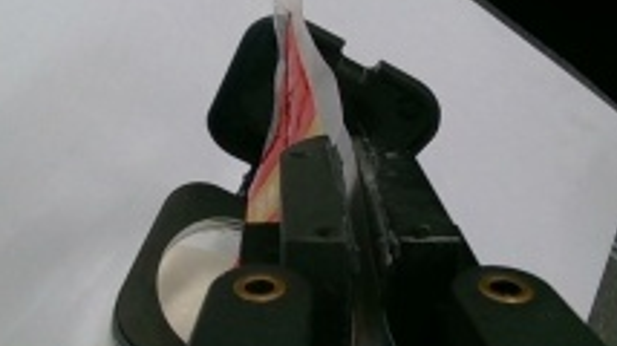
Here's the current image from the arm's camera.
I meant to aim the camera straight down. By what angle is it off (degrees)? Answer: 36
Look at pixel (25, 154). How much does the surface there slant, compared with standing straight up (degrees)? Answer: 90
